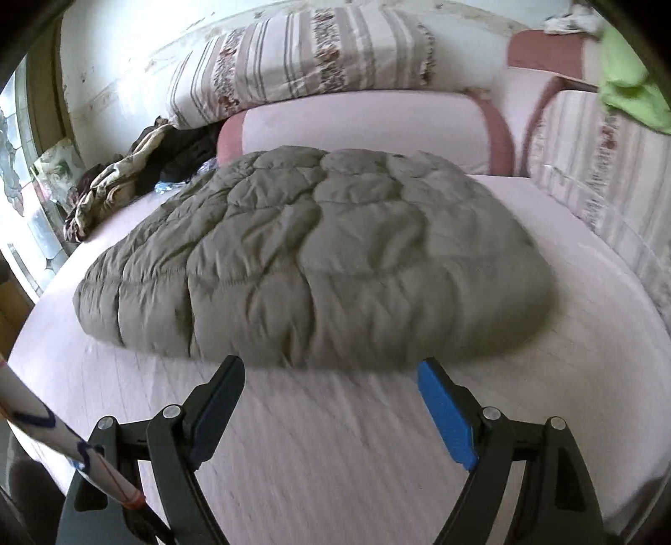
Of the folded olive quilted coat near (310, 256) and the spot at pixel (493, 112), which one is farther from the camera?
The spot at pixel (493, 112) is further away.

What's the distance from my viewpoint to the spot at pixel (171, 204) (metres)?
It's about 0.302 m away.

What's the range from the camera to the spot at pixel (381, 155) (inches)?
13.9 in, roughly.

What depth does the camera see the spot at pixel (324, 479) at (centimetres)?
Its depth is about 14.2 cm.

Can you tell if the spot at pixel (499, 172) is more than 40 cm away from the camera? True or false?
true

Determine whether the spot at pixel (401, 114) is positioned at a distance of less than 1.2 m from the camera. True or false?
true

